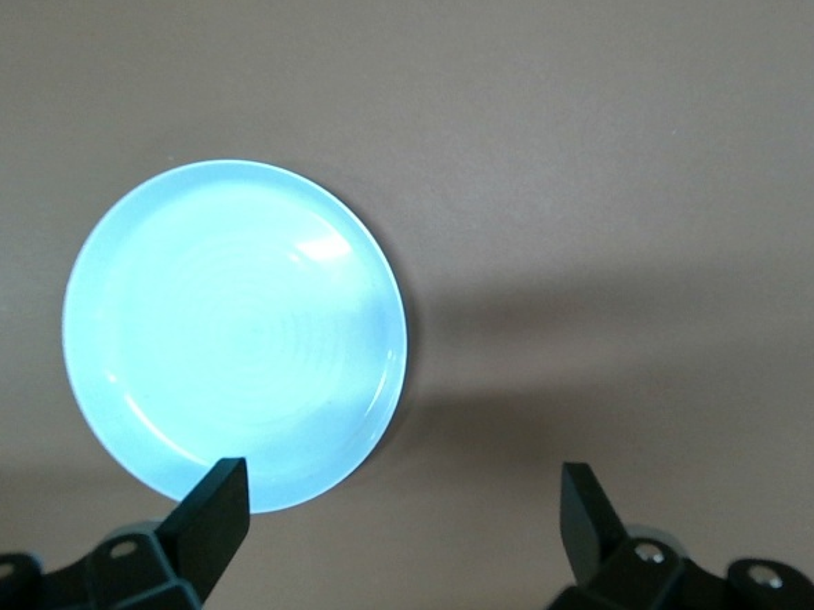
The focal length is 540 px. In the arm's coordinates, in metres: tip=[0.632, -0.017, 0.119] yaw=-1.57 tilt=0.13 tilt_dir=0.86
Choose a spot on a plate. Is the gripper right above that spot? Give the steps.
Plate: at (235, 319)
Going straight down, the gripper lands at: (445, 386)
Gap right in the picture ≈ -0.115 m
Gap up in the picture ≈ 0.036 m
Picture right, in the arm's axes = (cos(yaw), sin(yaw)) = (cos(-1.57), sin(-1.57)) = (0.001, -1.000)
Picture up, in the arm's axes = (-sin(yaw), cos(yaw)) = (1.000, 0.001)
Move = gap right × picture right + gap up × picture up = -0.115 × (0.001, -1.000) + 0.036 × (1.000, 0.001) = (0.036, 0.115) m
New position = tip + move = (0.632, -0.017) + (0.036, 0.115) = (0.668, 0.098) m
Distance to move = √(0.036² + 0.115²) = 0.121 m
Lined up (within 0.02 m)? 0.121 ≥ 0.02, so no
